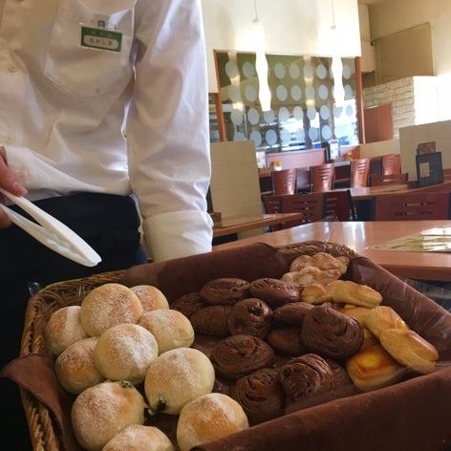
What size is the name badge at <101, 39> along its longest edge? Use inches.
Around 2.2 in long.
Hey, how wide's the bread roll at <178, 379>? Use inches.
About 2.4 in.
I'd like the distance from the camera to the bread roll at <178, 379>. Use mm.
848 mm, roughly.
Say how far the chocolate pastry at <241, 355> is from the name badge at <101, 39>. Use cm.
It comes to 49.0 cm.
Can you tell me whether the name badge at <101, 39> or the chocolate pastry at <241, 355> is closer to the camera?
It's the chocolate pastry.
